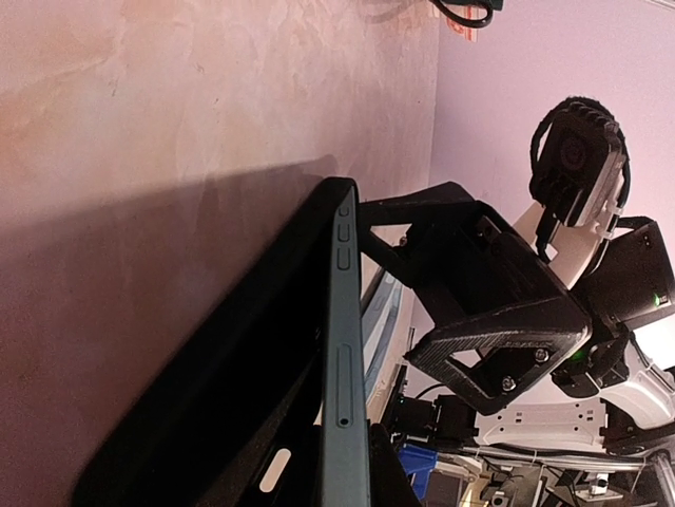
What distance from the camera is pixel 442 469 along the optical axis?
4.219ft

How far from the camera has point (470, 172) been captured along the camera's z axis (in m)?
0.624

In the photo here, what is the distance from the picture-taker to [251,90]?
89mm

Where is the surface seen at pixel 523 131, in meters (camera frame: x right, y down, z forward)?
(0.323, -0.213, 0.573)

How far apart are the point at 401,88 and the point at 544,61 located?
45.4 cm

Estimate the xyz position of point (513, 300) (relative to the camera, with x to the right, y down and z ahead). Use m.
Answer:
(0.087, 0.023, 0.171)

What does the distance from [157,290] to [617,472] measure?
112.1 centimetres

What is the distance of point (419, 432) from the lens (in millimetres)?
522

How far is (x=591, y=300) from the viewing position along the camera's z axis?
8.40 inches

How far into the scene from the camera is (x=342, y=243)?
0.379ft

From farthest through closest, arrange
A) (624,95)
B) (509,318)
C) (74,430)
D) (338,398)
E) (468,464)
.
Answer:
1. (468,464)
2. (624,95)
3. (509,318)
4. (338,398)
5. (74,430)

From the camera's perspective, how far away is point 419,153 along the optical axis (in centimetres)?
42.1

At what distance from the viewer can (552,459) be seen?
2.300 feet

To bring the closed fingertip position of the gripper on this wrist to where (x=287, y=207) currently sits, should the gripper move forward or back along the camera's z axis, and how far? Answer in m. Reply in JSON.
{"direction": "forward", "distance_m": 0.028}

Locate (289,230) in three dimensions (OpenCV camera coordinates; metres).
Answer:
(-0.016, -0.007, 0.119)

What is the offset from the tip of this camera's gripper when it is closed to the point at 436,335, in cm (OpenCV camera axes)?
(3.1, -2.4, 2.6)

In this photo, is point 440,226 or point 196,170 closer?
point 196,170

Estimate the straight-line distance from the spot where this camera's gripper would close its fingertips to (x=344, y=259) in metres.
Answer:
0.051

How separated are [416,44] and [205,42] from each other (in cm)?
31.0

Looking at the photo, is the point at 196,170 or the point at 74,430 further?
the point at 196,170

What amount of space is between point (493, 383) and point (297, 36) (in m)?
0.162

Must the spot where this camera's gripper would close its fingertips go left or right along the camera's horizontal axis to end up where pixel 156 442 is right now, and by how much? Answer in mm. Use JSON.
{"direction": "left", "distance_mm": 37}

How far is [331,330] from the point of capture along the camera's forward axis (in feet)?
0.290

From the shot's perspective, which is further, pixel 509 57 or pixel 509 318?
pixel 509 57

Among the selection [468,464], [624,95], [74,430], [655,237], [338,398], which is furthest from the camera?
[468,464]

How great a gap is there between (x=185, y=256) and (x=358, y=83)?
0.438 ft
